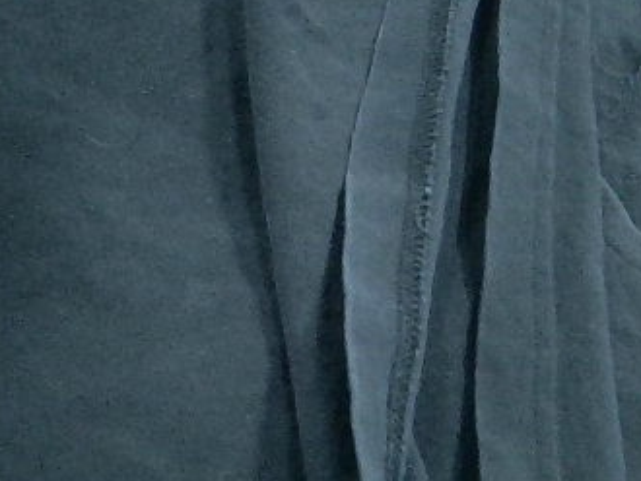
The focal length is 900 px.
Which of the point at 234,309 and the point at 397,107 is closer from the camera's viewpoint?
the point at 234,309

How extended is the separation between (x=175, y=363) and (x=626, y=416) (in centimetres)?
12.2

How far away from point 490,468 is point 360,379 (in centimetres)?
4.3

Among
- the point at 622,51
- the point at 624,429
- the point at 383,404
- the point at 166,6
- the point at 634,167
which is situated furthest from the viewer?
the point at 622,51

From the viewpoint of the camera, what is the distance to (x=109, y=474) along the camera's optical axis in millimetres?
192

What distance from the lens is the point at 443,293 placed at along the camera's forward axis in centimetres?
23.9

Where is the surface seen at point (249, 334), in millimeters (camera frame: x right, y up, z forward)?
(-17, -23, 217)

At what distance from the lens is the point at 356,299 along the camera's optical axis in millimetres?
216

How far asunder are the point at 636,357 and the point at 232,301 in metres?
0.116

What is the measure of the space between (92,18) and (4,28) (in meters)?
0.023

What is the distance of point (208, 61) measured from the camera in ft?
0.831

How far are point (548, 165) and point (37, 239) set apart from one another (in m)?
0.145

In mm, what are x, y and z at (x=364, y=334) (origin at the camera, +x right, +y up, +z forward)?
(10, -22, 212)

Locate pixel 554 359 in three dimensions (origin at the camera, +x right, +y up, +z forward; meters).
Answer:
(0.062, -0.032, 0.236)

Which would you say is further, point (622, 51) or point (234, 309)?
point (622, 51)

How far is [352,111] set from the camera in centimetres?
25.8

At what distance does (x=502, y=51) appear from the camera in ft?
0.911

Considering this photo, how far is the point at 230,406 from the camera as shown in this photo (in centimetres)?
20.7

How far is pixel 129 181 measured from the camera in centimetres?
22.8

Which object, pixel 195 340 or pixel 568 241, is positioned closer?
pixel 195 340

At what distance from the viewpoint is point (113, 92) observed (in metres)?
0.239

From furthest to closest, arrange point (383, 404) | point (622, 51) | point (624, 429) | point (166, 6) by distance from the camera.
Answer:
point (622, 51)
point (166, 6)
point (624, 429)
point (383, 404)
